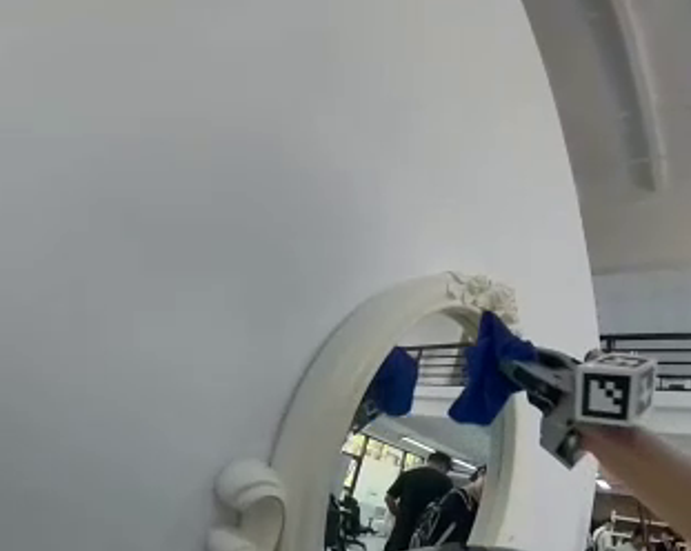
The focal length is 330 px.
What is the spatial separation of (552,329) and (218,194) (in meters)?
0.954

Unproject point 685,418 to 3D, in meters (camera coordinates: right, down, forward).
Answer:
(3.443, 1.270, 2.055)

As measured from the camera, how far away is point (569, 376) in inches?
11.75

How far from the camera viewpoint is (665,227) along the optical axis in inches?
156.31

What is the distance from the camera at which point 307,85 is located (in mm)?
435

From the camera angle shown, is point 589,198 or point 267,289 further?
point 589,198

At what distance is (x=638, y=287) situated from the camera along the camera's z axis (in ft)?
14.465

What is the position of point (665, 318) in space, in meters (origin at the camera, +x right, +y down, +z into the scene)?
(5.496, 0.376, 4.173)

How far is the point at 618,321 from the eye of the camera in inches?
187.26

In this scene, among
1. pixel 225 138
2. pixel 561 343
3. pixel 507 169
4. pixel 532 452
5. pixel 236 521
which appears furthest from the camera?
pixel 561 343

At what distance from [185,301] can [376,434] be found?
268 mm

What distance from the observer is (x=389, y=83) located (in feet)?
1.766

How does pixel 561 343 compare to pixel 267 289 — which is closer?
pixel 267 289

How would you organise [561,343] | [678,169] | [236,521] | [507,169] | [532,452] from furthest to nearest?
[678,169] → [561,343] → [507,169] → [532,452] → [236,521]

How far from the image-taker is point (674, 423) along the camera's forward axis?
6.956 ft

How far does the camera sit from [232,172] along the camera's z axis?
359 mm

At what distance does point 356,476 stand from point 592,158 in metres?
5.811

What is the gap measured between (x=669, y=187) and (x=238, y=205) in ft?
20.062

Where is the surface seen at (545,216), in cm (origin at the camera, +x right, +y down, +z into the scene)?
(62.9, -22.9, 99.8)

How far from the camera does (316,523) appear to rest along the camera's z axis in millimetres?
276

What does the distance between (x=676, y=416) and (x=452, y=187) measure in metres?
3.828

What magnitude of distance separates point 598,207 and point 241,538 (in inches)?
244.08
